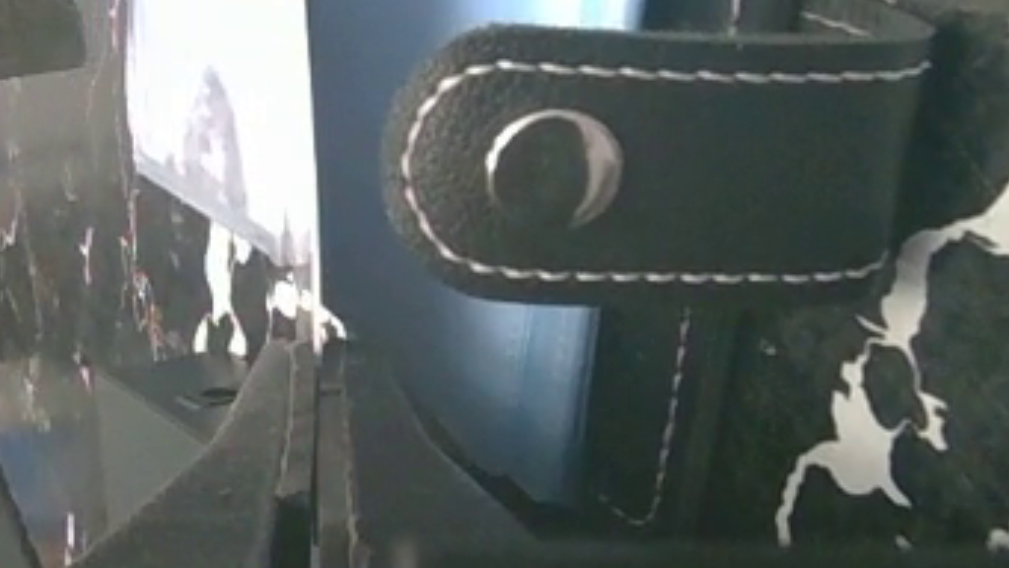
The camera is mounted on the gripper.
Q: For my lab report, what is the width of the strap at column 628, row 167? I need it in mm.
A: 21 millimeters.
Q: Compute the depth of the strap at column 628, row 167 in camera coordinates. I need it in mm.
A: 98 millimeters.
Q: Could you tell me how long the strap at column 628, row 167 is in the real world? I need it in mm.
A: 40 millimeters.
